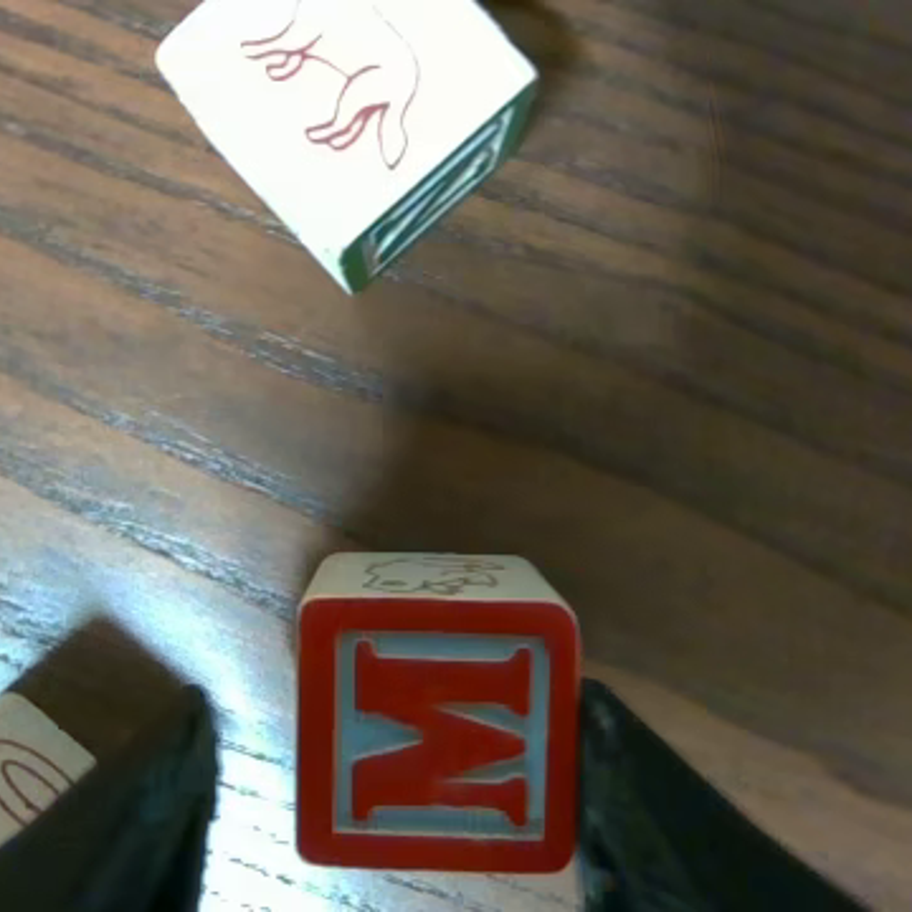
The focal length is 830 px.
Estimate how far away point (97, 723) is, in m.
0.120
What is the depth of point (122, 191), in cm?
11.7
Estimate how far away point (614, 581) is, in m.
0.117
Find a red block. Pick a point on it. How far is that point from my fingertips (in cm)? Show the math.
Where the fingertips would meet: pixel (373, 754), depth ~ 9.5 cm
Red block: pixel (437, 632), depth ~ 8.5 cm
Ahead = object depth - fingertip depth = 8.5 - 9.5 = -1.0 cm
Right of the fingertips ~ 0.7 cm
Down from the fingertips ~ -1.6 cm
Distance = sqrt(ahead**2 + right**2 + down**2) = sqrt((-1.0)**2 + 0.7**2 + (-1.6)**2) = 2.0 cm
